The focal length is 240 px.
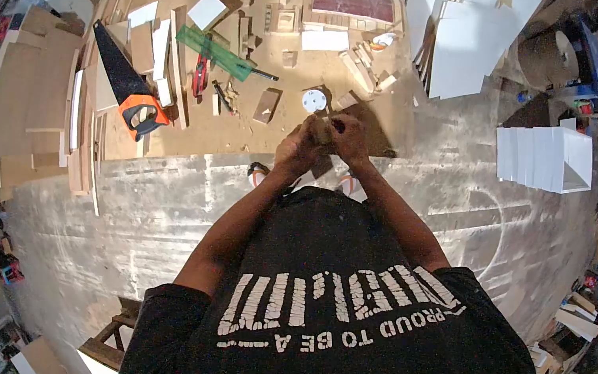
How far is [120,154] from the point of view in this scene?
614mm

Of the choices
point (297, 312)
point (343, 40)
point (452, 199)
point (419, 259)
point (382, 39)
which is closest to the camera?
point (297, 312)

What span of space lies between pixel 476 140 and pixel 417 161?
2.004ft

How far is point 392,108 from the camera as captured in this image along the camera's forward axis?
23.05 inches

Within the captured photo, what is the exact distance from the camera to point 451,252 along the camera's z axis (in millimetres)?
1506

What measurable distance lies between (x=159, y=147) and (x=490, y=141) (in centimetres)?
209.3

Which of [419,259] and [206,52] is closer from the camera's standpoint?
[419,259]

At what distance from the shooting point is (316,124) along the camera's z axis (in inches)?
21.40

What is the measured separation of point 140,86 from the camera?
532 mm

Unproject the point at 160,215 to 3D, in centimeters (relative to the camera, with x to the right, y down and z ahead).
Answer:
(-96.2, 18.6, 148.1)

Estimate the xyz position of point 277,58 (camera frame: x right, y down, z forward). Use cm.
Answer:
(-5.7, -32.8, 55.7)

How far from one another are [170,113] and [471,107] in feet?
5.85

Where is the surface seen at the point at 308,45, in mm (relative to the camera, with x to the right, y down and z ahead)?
(21, -364, 552)

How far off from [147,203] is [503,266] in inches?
120.37

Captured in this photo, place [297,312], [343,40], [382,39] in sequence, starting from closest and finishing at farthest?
[297,312] → [382,39] → [343,40]

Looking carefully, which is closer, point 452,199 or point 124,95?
point 124,95

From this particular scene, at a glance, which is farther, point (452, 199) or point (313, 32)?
point (452, 199)

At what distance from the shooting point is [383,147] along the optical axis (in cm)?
59.1

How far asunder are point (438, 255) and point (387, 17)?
599mm

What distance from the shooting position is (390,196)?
1.420 feet

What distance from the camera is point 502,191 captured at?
4.616 feet

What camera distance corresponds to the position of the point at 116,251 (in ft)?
5.43

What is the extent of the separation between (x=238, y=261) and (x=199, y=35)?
593mm
